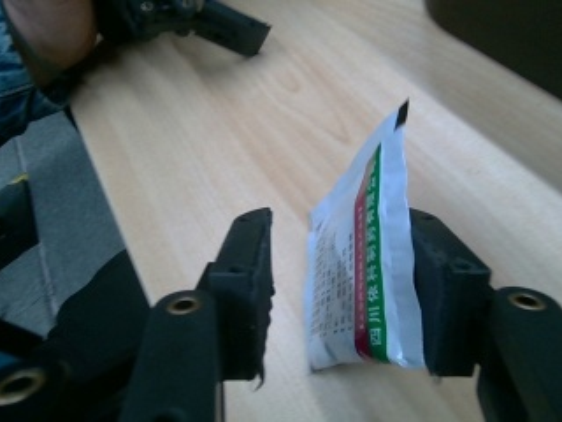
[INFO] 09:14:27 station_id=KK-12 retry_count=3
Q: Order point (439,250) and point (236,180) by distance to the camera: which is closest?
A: point (439,250)
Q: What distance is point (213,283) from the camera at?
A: about 72 mm
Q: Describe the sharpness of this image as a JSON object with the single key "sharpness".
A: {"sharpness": "somewhat soft and grainy"}
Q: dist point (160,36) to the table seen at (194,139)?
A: about 112 mm
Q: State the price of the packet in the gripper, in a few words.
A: Can't tell from a photo.
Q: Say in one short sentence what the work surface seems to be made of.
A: It seems to be made of light-coloured wood or a wood-effect laminate.
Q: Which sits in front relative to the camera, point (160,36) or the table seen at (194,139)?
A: the table seen at (194,139)
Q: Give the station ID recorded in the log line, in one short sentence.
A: The station ID is KK-12.
